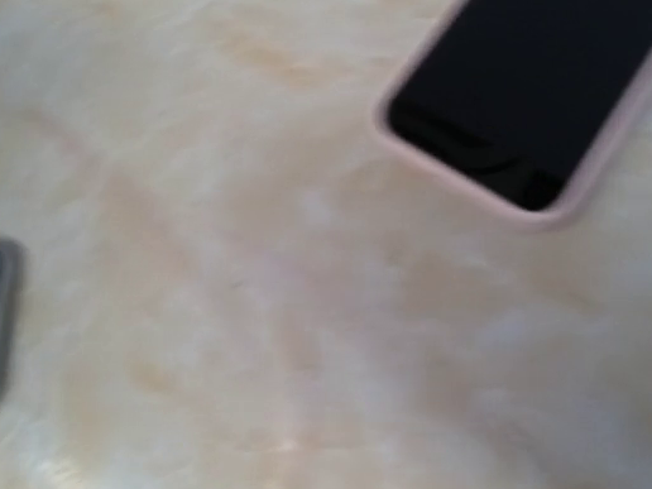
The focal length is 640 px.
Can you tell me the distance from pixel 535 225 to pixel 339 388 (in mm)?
83

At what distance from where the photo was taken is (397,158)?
225 mm

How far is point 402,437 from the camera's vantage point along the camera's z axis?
0.194 metres

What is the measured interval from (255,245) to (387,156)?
5.6 cm

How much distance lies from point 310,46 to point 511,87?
84mm

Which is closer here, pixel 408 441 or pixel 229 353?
pixel 408 441

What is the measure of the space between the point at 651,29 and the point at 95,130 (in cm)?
22.2

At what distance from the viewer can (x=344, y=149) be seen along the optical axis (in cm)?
23.1

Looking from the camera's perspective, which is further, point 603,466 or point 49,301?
point 49,301

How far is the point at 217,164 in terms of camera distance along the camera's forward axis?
0.799 feet

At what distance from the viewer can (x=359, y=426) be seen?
0.652ft

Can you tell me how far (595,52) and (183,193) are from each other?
0.158 metres

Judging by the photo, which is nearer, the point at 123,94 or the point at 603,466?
the point at 603,466

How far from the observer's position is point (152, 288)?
234 mm

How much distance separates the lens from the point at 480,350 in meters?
0.196

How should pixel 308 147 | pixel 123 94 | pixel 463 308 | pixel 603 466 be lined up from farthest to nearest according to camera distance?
pixel 123 94 > pixel 308 147 > pixel 463 308 > pixel 603 466

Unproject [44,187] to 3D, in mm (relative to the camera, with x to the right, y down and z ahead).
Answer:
(-121, -24, 264)

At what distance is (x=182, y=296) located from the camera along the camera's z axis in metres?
0.230

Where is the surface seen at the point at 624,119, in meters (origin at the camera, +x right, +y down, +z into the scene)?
(0.096, -0.041, 0.195)

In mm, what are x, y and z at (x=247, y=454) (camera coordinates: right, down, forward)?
(-26, 69, 205)

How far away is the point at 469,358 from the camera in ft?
0.645

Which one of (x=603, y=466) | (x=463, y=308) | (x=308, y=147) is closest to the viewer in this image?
(x=603, y=466)

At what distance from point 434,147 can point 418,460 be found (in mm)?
100
